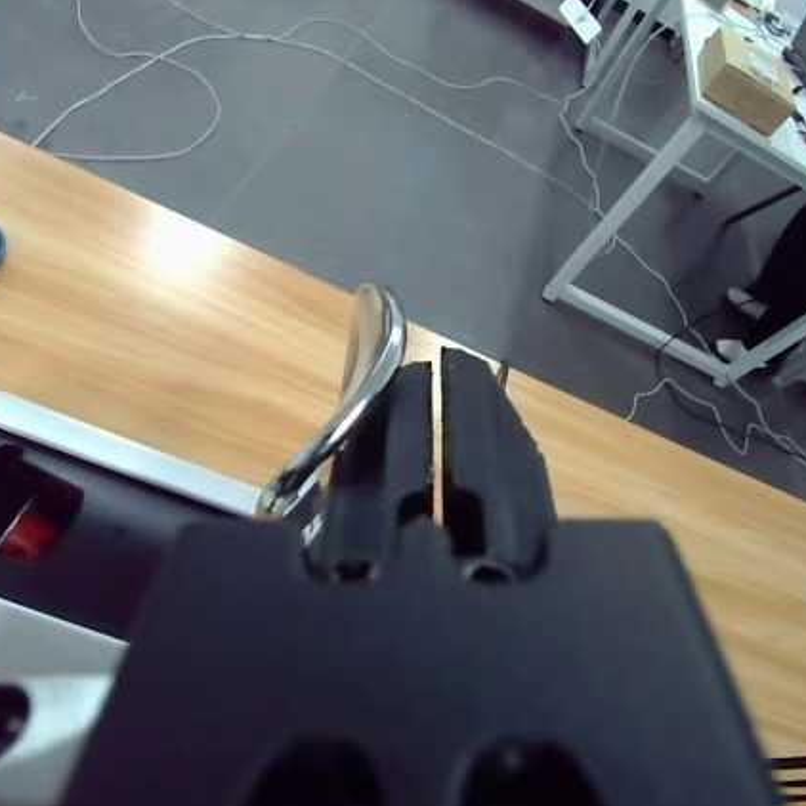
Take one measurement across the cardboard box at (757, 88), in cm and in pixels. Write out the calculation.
Real size ≈ 25.9 cm
Edge pixels: (701, 52), (793, 111)
Apparent size = √((793 − 701)² + (111 − 52)²) = 109 px
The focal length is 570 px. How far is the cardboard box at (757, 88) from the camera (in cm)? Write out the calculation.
Depth = focal length × real size / apparent size = 570 × 25.9 / 109 = 135.4 cm
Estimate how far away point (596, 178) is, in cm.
251.3
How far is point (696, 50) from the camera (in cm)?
149.3
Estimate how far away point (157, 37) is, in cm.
188.5
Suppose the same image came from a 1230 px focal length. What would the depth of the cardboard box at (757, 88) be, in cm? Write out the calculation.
Depth = focal length × real size / apparent size = 1230 × 25.9 / 109 = 292.3 cm
